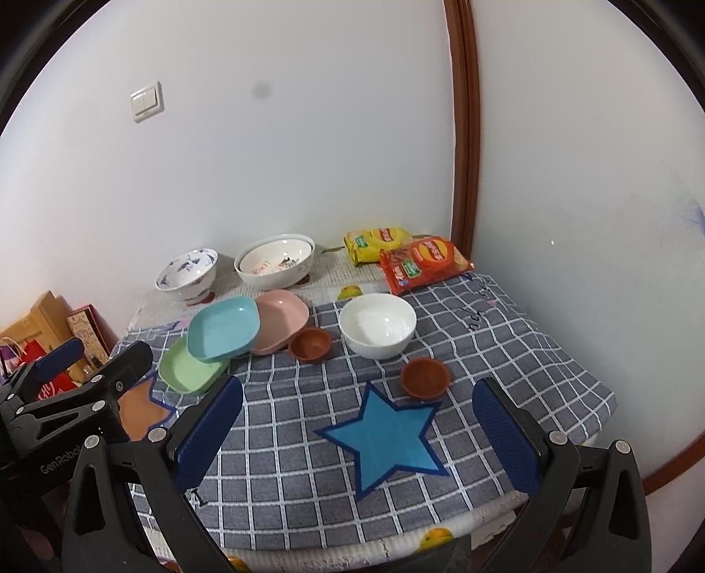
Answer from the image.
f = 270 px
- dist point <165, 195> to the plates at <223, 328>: 41.7 centimeters.
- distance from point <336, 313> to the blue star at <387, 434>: 26.0 centimeters.
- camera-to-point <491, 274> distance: 71.8 centimeters.
